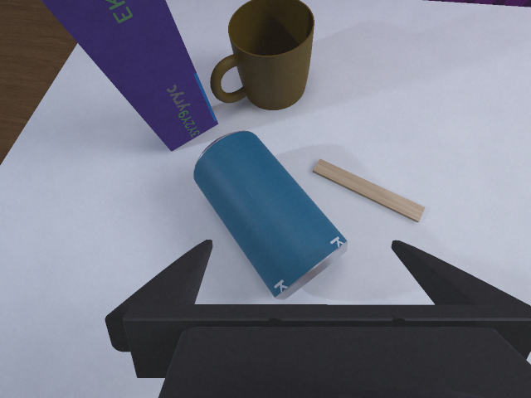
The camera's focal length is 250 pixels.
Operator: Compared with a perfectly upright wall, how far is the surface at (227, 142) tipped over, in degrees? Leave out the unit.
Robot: 81
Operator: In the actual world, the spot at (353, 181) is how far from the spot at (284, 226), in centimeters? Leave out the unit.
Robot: 10.6
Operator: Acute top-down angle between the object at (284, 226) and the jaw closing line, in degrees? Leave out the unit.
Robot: 54
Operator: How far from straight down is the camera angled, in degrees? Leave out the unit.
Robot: 20
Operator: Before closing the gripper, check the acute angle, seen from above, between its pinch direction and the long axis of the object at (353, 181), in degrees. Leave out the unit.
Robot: 31
